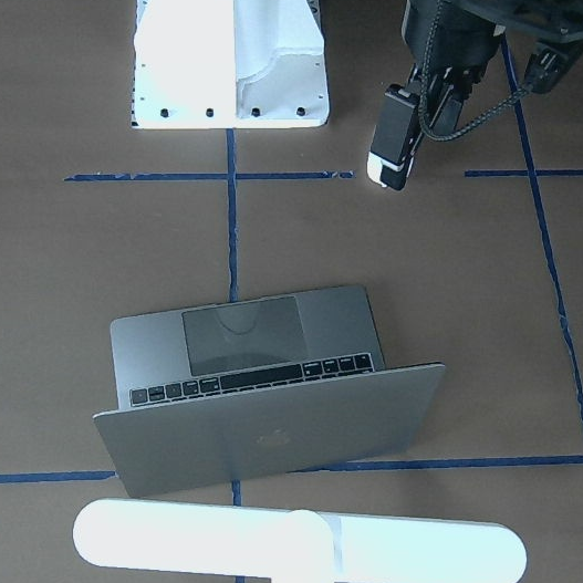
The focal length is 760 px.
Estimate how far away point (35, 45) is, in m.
1.07
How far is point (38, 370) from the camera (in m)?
0.88
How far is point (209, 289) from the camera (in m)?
0.93
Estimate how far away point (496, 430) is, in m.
0.87
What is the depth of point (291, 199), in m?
0.99
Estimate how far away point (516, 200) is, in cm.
100.8
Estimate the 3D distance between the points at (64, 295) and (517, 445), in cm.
55.7
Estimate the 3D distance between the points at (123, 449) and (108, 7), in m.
0.76
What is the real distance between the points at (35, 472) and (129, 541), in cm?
40.0
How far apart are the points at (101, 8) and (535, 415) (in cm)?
84.3
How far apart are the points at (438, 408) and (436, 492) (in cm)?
9.9
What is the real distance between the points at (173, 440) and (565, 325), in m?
0.52
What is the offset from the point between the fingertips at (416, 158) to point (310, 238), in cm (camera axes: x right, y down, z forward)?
-8.5, 1.7, 29.0
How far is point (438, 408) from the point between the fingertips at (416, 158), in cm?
31.1
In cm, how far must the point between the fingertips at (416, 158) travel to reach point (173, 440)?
33.1
